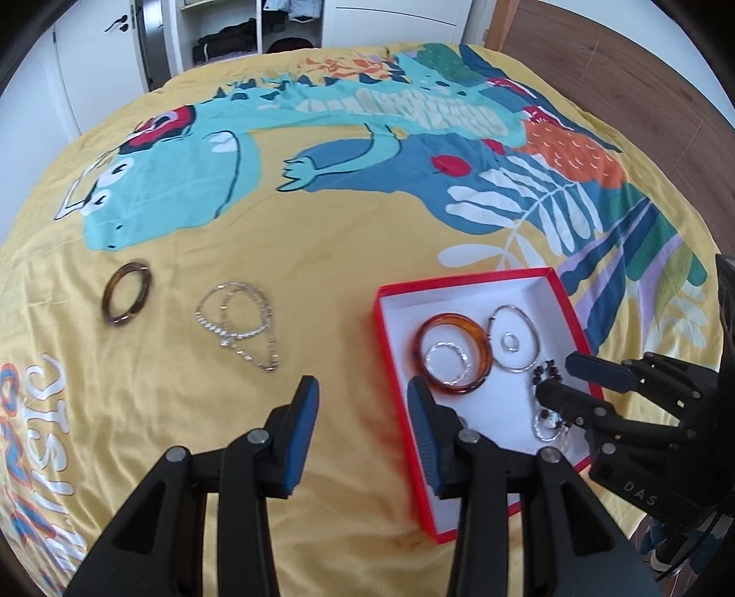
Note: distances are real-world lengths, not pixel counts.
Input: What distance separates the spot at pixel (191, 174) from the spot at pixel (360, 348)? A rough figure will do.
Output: Roughly 34 cm.
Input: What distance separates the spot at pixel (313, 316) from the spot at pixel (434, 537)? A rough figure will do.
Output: Roughly 21 cm.
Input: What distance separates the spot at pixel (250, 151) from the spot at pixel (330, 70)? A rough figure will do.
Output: Roughly 46 cm.
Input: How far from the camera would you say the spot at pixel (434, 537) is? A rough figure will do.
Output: Roughly 15 cm.
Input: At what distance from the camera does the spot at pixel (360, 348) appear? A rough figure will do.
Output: Roughly 23 cm.
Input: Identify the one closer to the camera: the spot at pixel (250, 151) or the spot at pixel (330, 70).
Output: The spot at pixel (250, 151).
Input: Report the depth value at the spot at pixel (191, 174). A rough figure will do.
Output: Roughly 32 cm.
